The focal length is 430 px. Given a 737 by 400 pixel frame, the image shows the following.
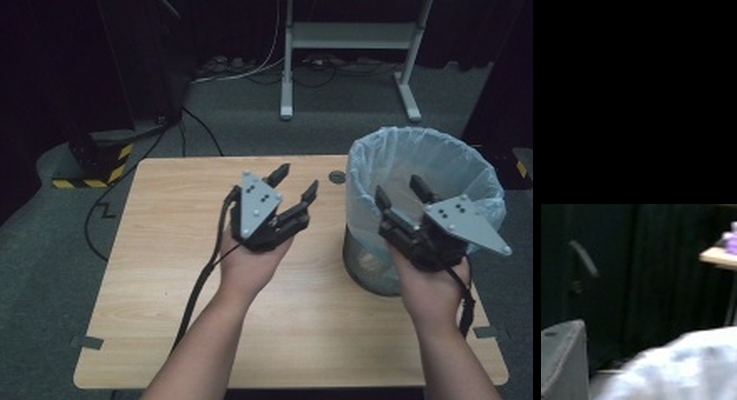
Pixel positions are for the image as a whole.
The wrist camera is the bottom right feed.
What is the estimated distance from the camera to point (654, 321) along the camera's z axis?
2.193 m

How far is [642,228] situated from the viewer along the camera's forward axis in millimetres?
2105

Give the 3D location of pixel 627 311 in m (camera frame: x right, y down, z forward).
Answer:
(-0.058, 0.054, 2.215)

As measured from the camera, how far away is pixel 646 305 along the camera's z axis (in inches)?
86.10

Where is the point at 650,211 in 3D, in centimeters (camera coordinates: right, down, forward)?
(5.9, -42.5, 207.3)

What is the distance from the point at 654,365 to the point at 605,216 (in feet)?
5.286

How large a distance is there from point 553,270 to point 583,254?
0.120 meters

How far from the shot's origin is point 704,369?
232 millimetres

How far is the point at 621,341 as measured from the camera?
2.236 m

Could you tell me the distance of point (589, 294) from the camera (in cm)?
177.8

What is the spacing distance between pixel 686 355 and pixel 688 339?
15 mm

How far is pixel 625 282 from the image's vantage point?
210.6 centimetres

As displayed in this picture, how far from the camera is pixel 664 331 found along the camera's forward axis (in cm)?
219.0

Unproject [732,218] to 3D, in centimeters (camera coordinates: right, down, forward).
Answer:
(41.9, -36.9, 194.8)

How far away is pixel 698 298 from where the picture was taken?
6.781 feet
